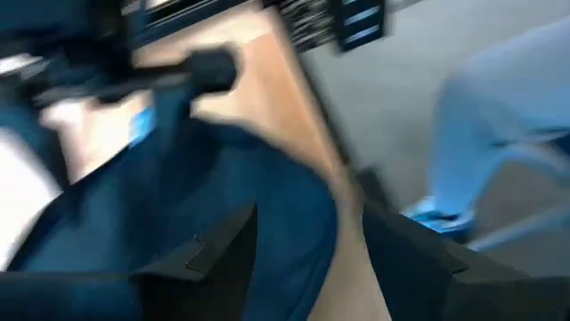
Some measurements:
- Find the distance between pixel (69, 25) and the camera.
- Roughly 0.127 metres.
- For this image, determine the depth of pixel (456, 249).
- Roughly 0.069 metres.
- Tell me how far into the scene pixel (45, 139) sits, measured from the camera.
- Roughly 0.167 metres.
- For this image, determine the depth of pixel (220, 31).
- Roughly 0.492 metres.
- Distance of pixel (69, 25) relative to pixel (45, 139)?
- Roughly 0.076 metres.
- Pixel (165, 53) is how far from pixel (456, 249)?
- Roughly 0.533 metres.
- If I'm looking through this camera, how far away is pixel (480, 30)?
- Roughly 1.200 metres.
